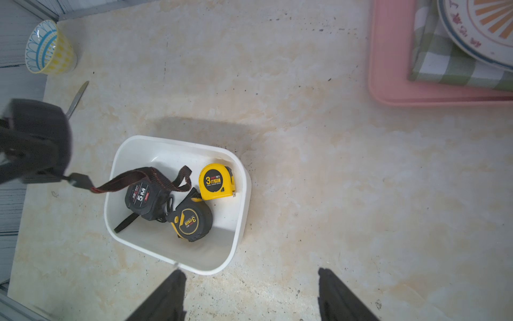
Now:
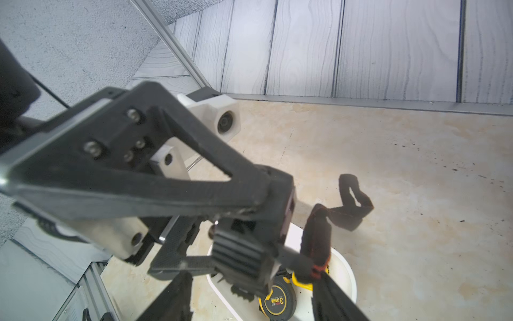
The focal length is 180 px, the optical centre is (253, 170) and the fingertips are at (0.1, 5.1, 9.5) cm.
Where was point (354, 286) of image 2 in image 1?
[244, 176]
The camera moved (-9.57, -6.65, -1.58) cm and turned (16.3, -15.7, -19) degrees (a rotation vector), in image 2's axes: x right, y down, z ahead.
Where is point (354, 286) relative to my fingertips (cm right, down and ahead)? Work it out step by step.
Same point in image 1: (244, 176)
Lens distortion: small
Without the rotation = (244, 176) rotated by (-16.3, 15.7, 19) degrees = (284, 234)
Disparity in x = 284 - 354 = -70 px
Pixels from centre = 284 - 253 = 31 px
Depth = (focal length * move right - pixels from centre * move ahead) / disparity = (180 * (-9.57) - 31 * (-1.58)) / (-70) = (-1722.6 - (-48.98)) / (-70) = -1673.62 / (-70) = 23.9 cm
Right of the camera ~ 13.6 cm
Down from the camera ~ 14.3 cm
From the fingertips = (right, down, depth) - fingertips = (13.6, 14.3, 23.9) - (0.1, 5.1, 9.5) = (13.5, 9.2, 14.4) cm
Between the fingers? no
